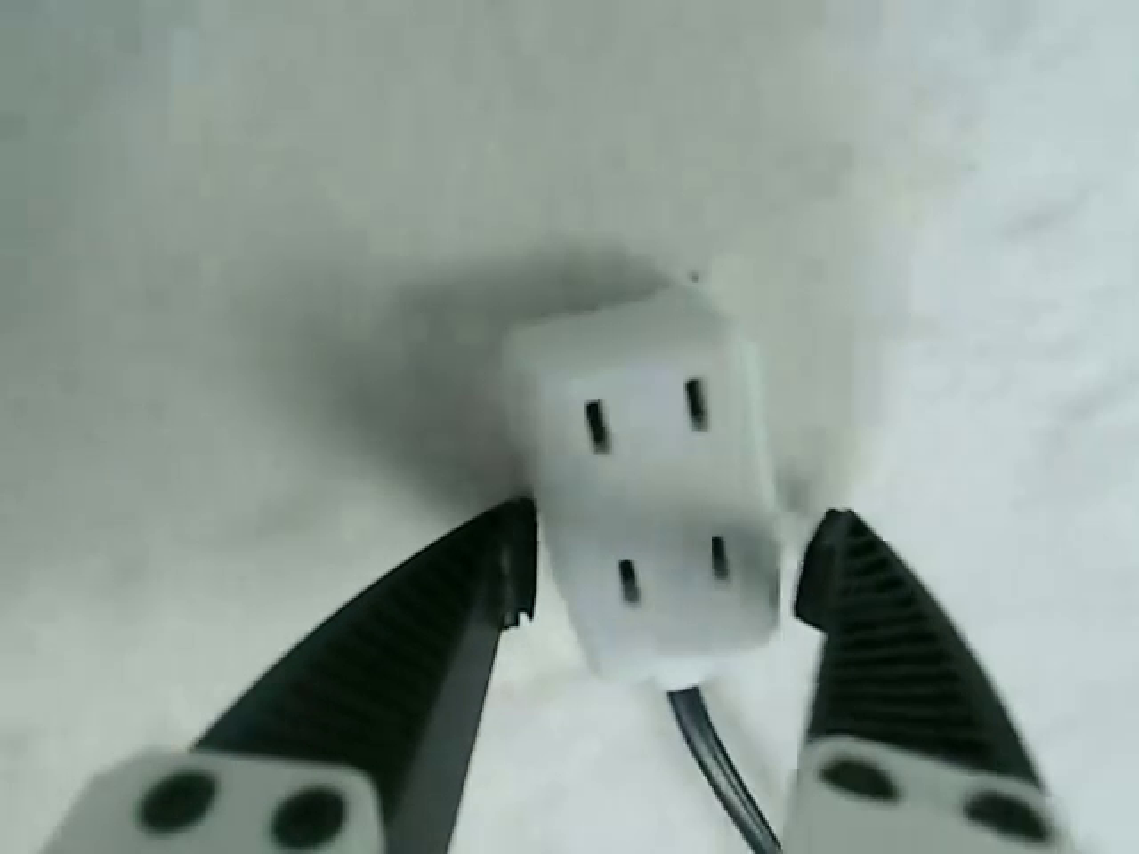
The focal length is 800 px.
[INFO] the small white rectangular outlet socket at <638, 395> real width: 0.033 m
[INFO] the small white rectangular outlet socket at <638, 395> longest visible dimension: 0.057 m
